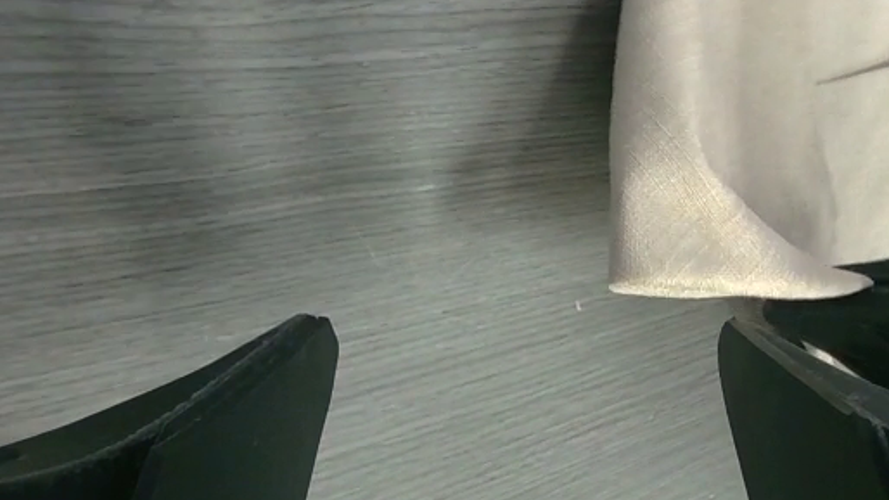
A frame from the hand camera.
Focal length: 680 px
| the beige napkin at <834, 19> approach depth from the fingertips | 170 mm. |
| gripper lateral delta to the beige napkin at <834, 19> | 126 mm to the right. |
